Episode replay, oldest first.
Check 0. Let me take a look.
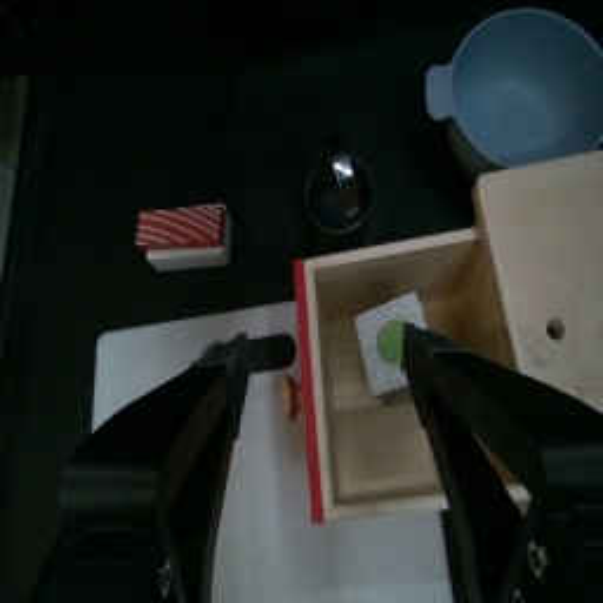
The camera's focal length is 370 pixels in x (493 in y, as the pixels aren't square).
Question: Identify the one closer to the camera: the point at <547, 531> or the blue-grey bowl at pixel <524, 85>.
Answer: the point at <547, 531>

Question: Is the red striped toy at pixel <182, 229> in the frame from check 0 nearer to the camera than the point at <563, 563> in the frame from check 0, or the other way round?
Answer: the point at <563, 563> in the frame from check 0

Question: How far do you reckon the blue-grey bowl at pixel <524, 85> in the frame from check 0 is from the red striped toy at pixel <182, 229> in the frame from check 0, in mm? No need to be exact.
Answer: 356mm

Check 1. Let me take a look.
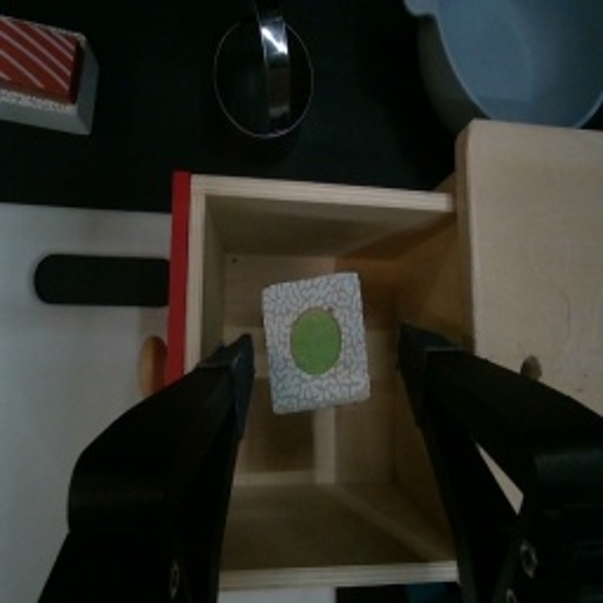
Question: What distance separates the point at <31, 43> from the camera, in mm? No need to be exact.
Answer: 217mm

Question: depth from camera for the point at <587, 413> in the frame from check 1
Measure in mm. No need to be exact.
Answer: 79mm

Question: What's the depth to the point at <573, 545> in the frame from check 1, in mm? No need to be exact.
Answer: 67mm

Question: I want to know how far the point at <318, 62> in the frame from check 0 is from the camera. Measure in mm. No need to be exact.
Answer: 394mm

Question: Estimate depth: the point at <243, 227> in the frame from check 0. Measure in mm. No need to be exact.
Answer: 357mm

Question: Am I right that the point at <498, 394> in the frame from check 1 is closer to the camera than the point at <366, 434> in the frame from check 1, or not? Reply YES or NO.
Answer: YES

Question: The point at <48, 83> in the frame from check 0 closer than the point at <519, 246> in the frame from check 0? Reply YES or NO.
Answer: NO

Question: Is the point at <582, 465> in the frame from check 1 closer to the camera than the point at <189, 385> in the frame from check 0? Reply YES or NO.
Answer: YES

